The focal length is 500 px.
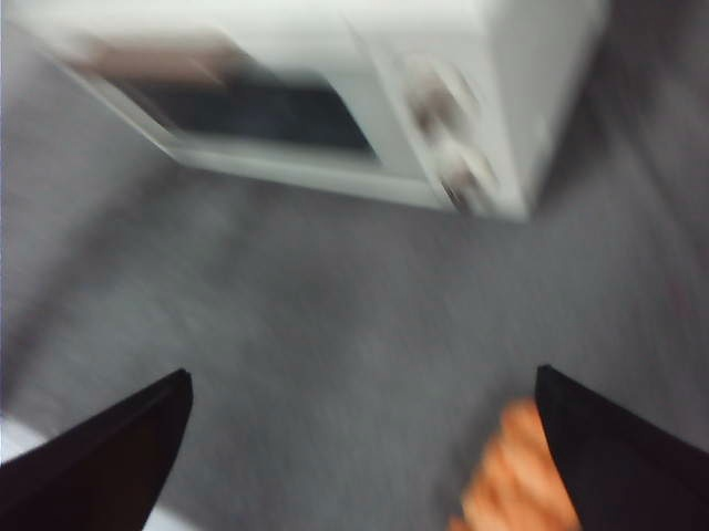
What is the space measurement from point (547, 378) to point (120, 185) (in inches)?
21.89

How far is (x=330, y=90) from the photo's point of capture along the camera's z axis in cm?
28.8

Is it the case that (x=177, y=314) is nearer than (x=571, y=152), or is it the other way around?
(x=571, y=152)

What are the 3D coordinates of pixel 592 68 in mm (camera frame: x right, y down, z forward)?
(177, -152, 388)

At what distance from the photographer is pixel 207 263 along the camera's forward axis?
1.518ft

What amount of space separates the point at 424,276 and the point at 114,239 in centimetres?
34.4

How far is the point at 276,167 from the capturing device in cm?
44.6

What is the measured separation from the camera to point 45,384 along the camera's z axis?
480mm

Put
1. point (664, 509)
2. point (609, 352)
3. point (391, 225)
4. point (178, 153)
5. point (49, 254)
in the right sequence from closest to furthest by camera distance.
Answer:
point (664, 509), point (609, 352), point (391, 225), point (178, 153), point (49, 254)

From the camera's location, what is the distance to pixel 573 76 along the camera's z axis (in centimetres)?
36.4

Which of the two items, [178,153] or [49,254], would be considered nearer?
[178,153]

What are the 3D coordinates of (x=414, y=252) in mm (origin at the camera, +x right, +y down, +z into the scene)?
(40, -9, 385)

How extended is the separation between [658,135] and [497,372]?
198 mm

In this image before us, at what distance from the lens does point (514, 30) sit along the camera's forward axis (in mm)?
229

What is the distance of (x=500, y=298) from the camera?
1.132ft

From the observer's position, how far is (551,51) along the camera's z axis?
294mm

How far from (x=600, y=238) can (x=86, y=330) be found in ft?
1.51
